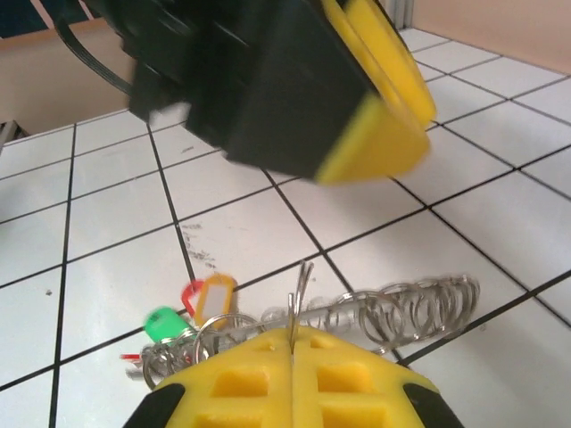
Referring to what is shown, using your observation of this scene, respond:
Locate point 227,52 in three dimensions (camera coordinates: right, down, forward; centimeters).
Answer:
(-1.8, -5.1, 10.7)

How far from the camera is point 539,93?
41.3cm

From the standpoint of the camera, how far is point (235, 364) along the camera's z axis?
0.071m

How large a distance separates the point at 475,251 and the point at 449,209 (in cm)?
4.7

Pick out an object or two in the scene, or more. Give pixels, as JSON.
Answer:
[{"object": "keyring", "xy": [393, 312]}]

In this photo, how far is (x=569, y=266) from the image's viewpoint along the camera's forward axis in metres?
0.238

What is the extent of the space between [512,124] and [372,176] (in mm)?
340

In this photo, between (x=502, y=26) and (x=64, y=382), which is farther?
(x=502, y=26)

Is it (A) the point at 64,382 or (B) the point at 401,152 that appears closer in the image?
(B) the point at 401,152

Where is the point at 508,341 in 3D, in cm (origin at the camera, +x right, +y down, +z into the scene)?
(13.2, 7.4, 20.7)

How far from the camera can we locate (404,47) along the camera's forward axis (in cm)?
15.5

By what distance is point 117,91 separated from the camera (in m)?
0.584

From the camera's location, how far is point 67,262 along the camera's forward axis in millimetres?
305

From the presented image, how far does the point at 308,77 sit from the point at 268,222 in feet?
0.706

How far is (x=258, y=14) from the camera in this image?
9.7 cm

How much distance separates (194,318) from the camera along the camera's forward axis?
24.0 centimetres

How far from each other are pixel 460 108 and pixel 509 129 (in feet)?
0.214

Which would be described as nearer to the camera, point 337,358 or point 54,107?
point 337,358
